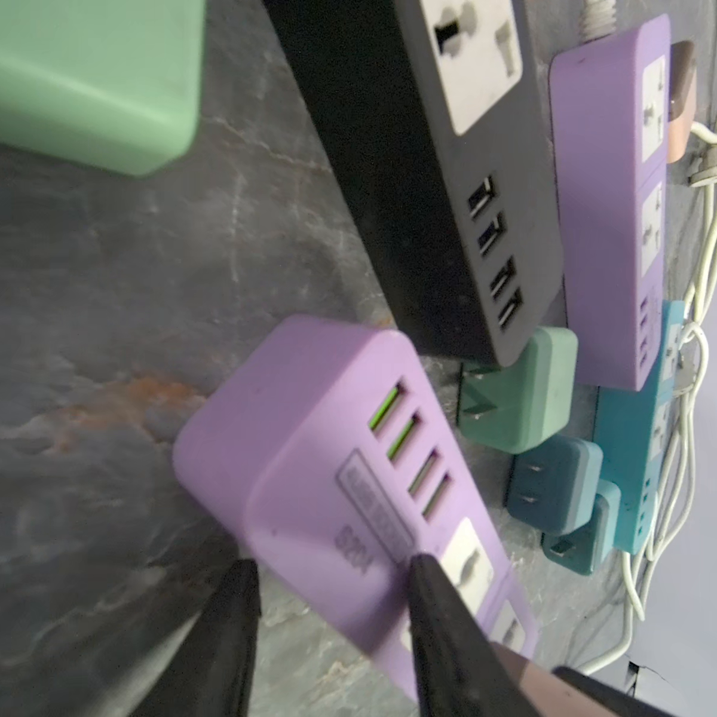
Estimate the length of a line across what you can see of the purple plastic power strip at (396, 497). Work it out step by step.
Physical size ≈ 4.9 cm
Edge pixels: (299, 594), (455, 440)
Size in pixels = √((455 - 299)² + (594 - 440)²) = 219 px
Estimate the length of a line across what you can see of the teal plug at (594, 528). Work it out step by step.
Physical size ≈ 4.8 cm
Edge pixels: (557, 563), (619, 505)
Size in pixels = √((619 - 557)² + (563 - 505)²) = 85 px
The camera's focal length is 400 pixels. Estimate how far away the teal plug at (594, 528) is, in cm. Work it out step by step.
Depth = focal length × physical size / size in pixels = 400 × 4.8 / 85 = 22.6 cm
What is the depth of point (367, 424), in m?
0.081
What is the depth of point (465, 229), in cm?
9.3
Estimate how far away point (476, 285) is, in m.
0.099
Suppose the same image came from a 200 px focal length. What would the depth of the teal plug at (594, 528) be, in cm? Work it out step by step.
Depth = focal length × physical size / size in pixels = 200 × 4.8 / 85 = 11.3 cm
